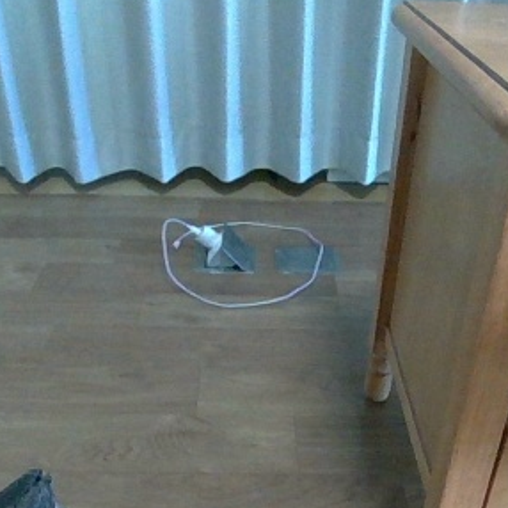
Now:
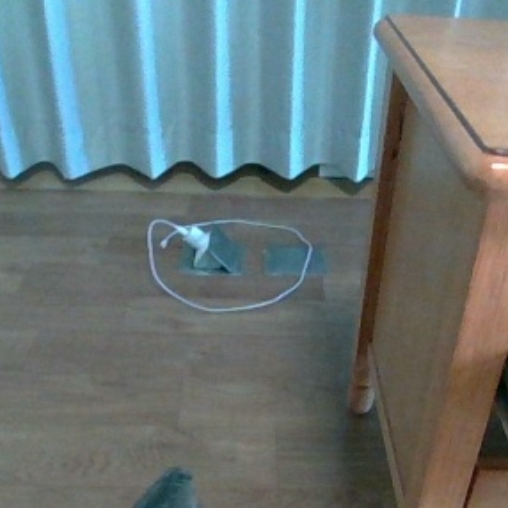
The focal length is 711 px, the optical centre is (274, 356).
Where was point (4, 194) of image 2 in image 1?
[17, 199]
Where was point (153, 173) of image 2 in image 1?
[164, 177]
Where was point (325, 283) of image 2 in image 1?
[338, 280]
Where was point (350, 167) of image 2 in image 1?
[359, 171]
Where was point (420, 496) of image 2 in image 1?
[449, 458]
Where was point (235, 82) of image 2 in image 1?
[245, 86]
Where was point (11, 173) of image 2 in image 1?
[24, 178]
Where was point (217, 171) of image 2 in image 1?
[227, 175]
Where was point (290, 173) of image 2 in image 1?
[299, 177]
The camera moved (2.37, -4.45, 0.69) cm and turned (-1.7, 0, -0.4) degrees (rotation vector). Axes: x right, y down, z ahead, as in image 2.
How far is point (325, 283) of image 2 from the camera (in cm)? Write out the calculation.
Match in image 1: (338, 280)
Lens distortion: small
Without the rotation = (338, 280) rotated by (1.7, 0, 0.4) degrees = (339, 259)
Shift in y = 259 − 283 = -24 px
Pixels from centre = 259 − 356 = -97 px
Depth = (focal length × move down − pixels from centre × move ahead) / shift = (711 × (-4.45) − (-97) × 0.69) / (-24) = (-3163.95 − (-66.93)) / (-24) = -3097.02 / (-24) = 129.0 cm
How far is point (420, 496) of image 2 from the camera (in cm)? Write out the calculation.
Match in image 1: (449, 458)
Lens distortion: small
Without the rotation = (449, 458) rotated by (1.7, 0, 0.4) degrees = (448, 438)
Shift in y = 438 − 496 = -58 px
Pixels from centre = 438 − 356 = 82 px
Depth = (focal length × move down − pixels from centre × move ahead) / shift = (711 × (-4.45) − 82 × 0.69) / (-58) = (-3163.95 − 56.58) / (-58) = -3220.53 / (-58) = 55.5 cm
